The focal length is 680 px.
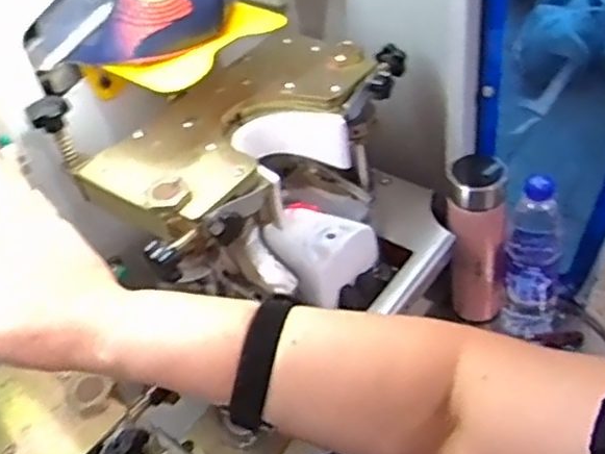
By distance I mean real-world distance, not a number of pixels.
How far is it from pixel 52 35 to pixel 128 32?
0.096 metres

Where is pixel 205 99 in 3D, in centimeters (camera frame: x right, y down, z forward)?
(-9.5, -12.6, 66.8)

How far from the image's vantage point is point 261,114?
0.655 m

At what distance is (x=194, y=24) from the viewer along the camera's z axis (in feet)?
1.862

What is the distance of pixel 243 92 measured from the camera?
667mm

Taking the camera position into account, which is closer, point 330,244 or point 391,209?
point 330,244

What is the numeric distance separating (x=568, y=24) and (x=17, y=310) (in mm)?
2689

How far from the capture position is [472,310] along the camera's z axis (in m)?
0.842

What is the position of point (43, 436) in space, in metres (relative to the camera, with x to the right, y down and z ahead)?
(-0.265, 0.214, 0.713)

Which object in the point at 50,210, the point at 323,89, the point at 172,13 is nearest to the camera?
the point at 50,210

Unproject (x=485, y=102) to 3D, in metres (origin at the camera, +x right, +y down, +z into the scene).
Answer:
(0.200, -0.136, 0.725)

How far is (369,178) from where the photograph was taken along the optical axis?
0.781 m

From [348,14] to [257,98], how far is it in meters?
0.185

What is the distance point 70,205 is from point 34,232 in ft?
0.614

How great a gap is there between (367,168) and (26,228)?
0.414 metres

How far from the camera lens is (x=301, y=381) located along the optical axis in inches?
15.41

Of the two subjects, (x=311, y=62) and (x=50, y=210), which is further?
(x=311, y=62)

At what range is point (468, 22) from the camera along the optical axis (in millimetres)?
658

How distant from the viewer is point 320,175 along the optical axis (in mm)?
763

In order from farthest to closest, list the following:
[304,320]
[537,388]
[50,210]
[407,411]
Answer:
[50,210]
[304,320]
[407,411]
[537,388]

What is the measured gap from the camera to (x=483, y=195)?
724 mm

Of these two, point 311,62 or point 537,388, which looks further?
point 311,62

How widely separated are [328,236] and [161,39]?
0.808ft
